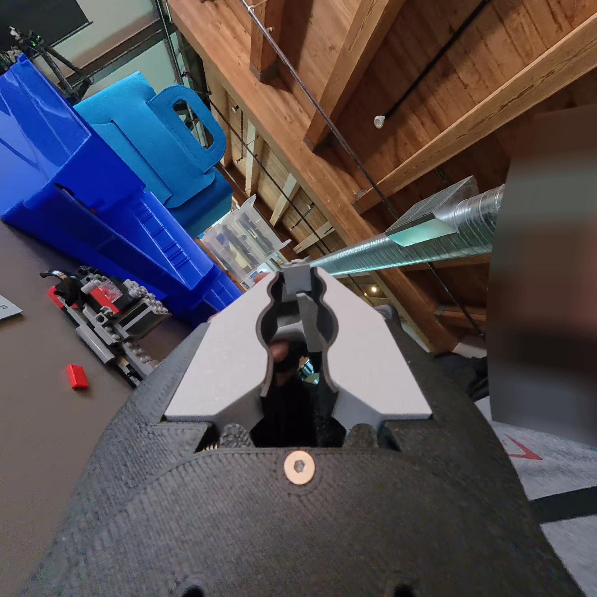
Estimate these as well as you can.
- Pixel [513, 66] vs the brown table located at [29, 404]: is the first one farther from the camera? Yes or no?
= yes
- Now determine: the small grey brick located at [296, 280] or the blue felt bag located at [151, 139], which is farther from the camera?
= blue felt bag
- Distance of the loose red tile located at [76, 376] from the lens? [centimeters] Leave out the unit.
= 14.8
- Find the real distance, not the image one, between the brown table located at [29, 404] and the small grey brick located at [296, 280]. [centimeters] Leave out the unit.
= 14.2
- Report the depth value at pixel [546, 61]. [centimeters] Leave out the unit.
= 147.4
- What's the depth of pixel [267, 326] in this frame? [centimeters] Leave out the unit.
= 10.2
